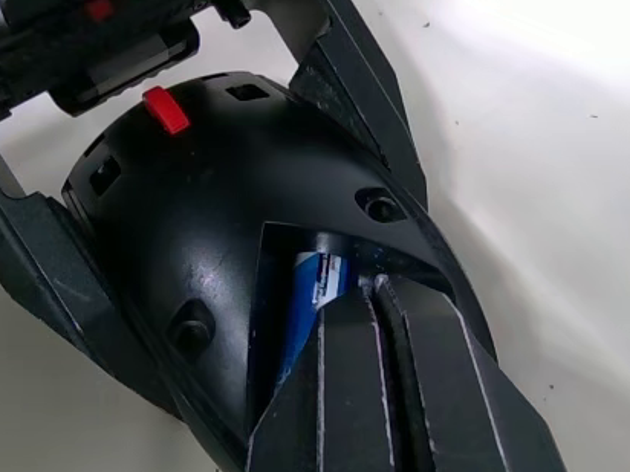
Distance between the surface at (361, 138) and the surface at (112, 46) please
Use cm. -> 5.7
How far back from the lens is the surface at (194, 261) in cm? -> 10.2
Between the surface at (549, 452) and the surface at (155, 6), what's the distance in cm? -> 11.3
